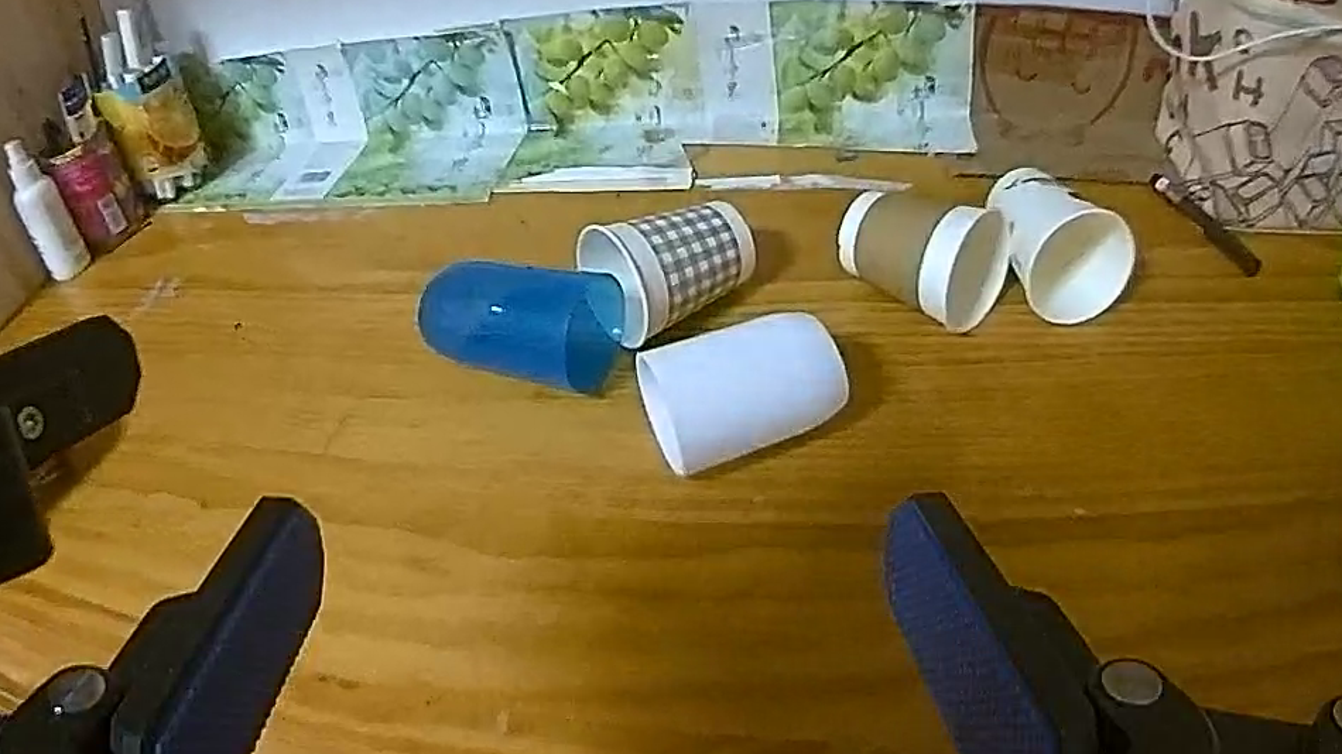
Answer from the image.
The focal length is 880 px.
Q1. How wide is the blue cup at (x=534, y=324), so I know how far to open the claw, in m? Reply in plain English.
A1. A gripper closing on the blue cup at (x=534, y=324) needs an opening of about 0.059 meters.

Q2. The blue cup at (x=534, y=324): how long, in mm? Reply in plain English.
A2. The longest visible dimension of the blue cup at (x=534, y=324) is 110 millimeters.

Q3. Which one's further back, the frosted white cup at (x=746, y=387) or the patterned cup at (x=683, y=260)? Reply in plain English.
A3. Between the frosted white cup at (x=746, y=387) and the patterned cup at (x=683, y=260), the object deeper in the scene is the patterned cup.

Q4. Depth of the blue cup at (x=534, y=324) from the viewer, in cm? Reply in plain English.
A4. The range from the camera to the blue cup at (x=534, y=324) is 45.1 centimeters.

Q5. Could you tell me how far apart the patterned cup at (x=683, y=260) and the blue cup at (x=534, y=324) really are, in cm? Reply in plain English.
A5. The direct distance between the patterned cup at (x=683, y=260) and the blue cup at (x=534, y=324) works out to 9.0 centimeters.

